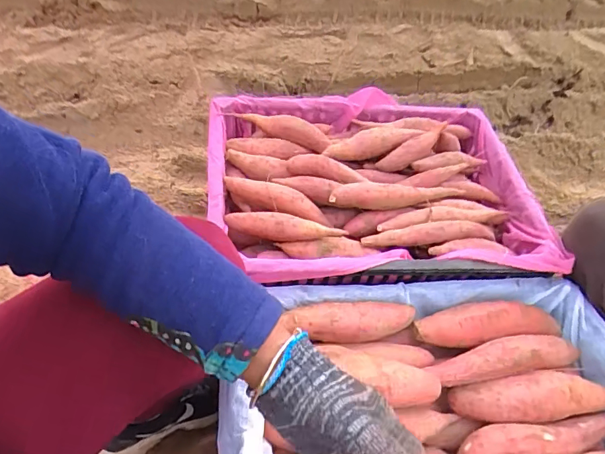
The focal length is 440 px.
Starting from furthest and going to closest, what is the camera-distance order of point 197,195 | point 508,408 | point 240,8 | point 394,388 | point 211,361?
1. point 240,8
2. point 197,195
3. point 508,408
4. point 394,388
5. point 211,361

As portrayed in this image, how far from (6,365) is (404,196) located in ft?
1.771

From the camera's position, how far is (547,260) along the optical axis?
62.9 cm

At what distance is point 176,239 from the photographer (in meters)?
0.325

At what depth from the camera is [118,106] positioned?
3.723ft

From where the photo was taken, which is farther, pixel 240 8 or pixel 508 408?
pixel 240 8

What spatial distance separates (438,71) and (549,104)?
0.415 m

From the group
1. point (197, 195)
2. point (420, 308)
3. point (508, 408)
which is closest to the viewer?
point (508, 408)

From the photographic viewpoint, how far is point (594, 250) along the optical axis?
0.596m

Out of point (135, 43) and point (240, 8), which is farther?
point (240, 8)

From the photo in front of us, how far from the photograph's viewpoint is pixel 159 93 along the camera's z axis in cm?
119.4

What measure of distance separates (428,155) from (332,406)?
57.0 centimetres

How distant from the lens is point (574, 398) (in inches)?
21.59

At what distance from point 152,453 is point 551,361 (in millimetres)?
577

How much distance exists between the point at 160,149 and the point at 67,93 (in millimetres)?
286

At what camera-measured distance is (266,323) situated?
31.5 cm

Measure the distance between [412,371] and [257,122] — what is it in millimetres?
450

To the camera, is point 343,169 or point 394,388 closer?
point 394,388

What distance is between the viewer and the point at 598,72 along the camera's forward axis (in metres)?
1.758

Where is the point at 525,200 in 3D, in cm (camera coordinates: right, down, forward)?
(35.2, -4.2, 70.6)

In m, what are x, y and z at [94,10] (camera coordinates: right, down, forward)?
(-0.638, -0.663, 1.324)

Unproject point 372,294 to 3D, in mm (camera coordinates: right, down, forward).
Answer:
(94, 91, 596)

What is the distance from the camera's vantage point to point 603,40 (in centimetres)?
196.8
